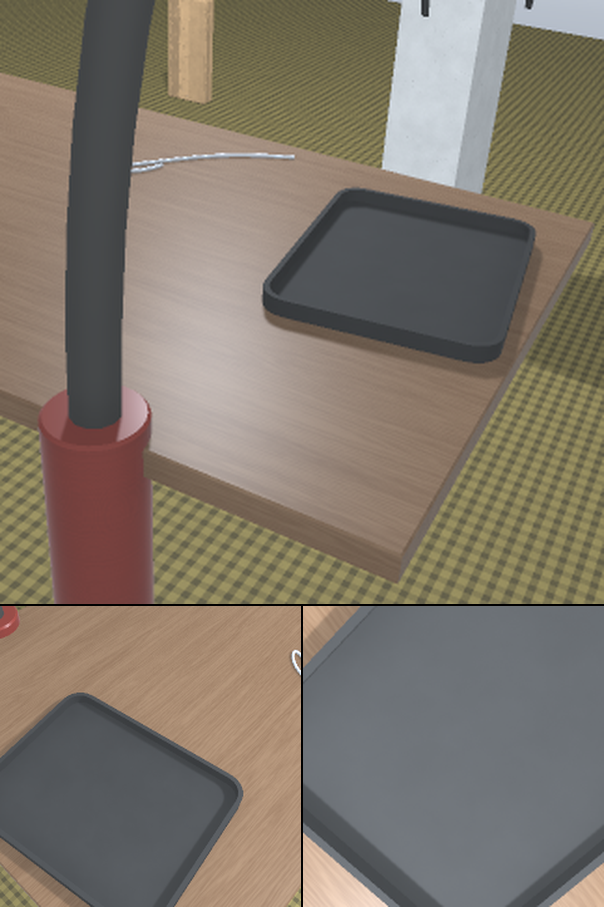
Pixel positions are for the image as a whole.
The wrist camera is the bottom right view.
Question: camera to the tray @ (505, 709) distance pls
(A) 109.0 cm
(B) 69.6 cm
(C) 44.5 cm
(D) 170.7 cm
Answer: C

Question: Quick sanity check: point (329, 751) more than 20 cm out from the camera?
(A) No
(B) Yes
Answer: B

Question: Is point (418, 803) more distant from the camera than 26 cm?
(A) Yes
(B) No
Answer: A

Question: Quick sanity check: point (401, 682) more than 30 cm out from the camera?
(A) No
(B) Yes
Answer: B

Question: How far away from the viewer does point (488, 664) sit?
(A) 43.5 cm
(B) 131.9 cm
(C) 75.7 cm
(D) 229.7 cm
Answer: A

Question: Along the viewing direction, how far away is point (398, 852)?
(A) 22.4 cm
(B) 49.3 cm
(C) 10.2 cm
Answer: B

